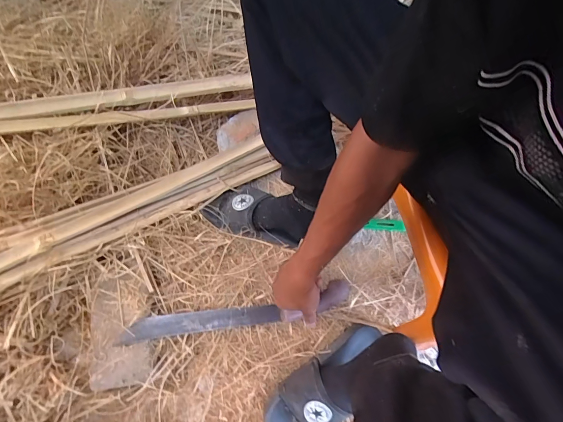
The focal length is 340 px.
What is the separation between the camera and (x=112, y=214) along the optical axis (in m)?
0.600

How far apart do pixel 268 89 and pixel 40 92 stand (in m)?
0.482

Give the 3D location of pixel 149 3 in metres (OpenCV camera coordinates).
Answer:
(-0.311, -0.486, 0.756)

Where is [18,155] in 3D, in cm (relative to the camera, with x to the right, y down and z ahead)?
(-44.8, -9.4, 54.1)

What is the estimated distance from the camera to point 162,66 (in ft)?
2.378

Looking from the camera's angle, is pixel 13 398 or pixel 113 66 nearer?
pixel 13 398

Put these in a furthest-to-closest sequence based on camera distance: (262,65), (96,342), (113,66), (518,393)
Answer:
(113,66) → (96,342) → (262,65) → (518,393)

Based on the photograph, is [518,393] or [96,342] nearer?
[518,393]

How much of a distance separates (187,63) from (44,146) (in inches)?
13.72

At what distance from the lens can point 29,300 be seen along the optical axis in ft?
1.840

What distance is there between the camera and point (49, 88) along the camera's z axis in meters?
0.636

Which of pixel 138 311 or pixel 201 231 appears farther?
pixel 201 231

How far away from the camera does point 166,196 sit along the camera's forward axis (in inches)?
25.16

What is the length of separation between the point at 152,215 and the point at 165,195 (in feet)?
0.149

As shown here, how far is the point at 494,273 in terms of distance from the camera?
0.259m

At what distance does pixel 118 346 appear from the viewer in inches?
22.49

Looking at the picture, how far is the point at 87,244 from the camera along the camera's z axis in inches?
23.02

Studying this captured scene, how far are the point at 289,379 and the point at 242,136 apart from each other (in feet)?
1.588

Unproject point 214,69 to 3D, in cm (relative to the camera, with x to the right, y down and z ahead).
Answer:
(-16.0, -33.2, 77.0)

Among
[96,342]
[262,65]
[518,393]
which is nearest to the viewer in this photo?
[518,393]

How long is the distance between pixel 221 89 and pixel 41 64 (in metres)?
0.352

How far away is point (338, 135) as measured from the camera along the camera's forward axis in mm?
785

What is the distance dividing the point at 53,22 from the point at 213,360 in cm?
72.9
